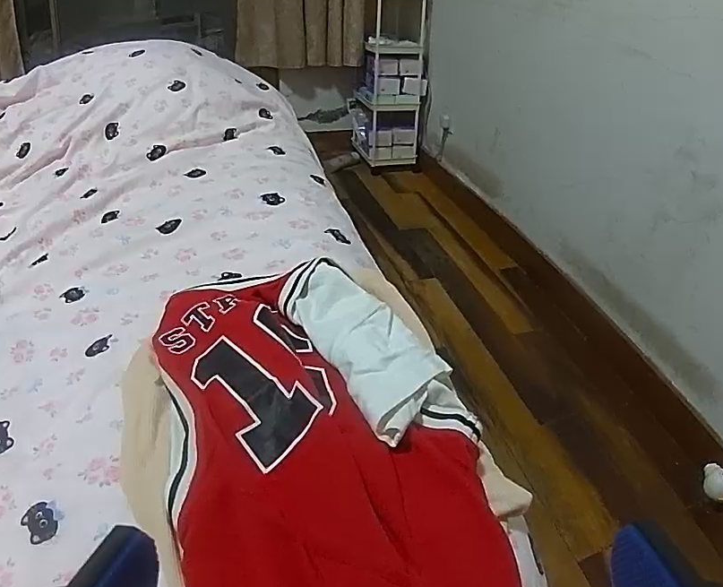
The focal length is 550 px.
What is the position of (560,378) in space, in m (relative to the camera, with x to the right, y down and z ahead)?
(0.476, 0.197, 1.249)

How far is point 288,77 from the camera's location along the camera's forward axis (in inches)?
88.30

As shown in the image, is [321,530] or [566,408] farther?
[566,408]

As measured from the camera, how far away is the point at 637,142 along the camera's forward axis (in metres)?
1.116

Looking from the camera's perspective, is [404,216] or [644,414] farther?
[404,216]

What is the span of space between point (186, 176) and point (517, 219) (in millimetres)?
1153

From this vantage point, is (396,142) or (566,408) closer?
(566,408)

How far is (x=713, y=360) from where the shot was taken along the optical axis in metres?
0.972

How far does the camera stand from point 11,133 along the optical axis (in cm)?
86.9

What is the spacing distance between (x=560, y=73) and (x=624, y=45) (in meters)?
0.263

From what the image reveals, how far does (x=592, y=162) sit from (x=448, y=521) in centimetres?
120.9

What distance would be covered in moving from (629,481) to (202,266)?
91.9 centimetres

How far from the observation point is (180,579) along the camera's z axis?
287mm

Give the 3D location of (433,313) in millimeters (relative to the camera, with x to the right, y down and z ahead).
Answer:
(191, 52, 1469)

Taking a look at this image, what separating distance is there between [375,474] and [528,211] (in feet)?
4.685

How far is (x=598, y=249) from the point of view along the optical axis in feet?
4.304

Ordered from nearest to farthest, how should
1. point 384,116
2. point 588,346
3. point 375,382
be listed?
point 375,382 → point 588,346 → point 384,116

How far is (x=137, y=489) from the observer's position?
0.338m

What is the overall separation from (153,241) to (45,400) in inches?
10.59

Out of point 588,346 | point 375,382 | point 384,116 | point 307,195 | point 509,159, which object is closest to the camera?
point 375,382

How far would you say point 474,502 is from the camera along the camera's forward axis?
0.316 metres

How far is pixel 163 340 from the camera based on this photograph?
0.451m

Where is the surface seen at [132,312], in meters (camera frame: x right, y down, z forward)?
(-0.232, 0.014, 0.525)
